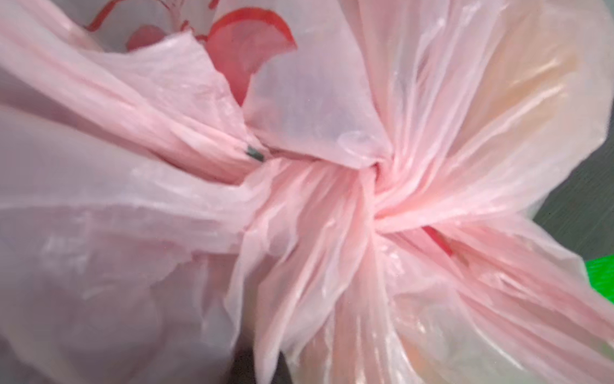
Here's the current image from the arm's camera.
How much farther from the camera is pixel column 587, row 119 than pixel column 177, row 102? [cm]

2.6

Calculate the distance from pixel column 281, row 252 to pixel column 515, row 382. [cm]

7.4

By how much does the camera's distance to pixel column 515, row 382 exceed its distance to pixel column 281, row 252? [cm]

2.5

Checking: how far is pixel column 490, row 50 from my camera right now? [cm]

9.7

Measure the straight-line distance from pixel column 368, row 248 to pixel column 587, row 119. [cm]

6.6

Report the point-to-point distance between pixel column 198, row 144 and pixel column 177, row 102. [cm]

1.0

Find the depth of pixel column 368, row 248. [cm]

9.0

How far back from the lens is pixel column 198, row 144? [cm]

8.1

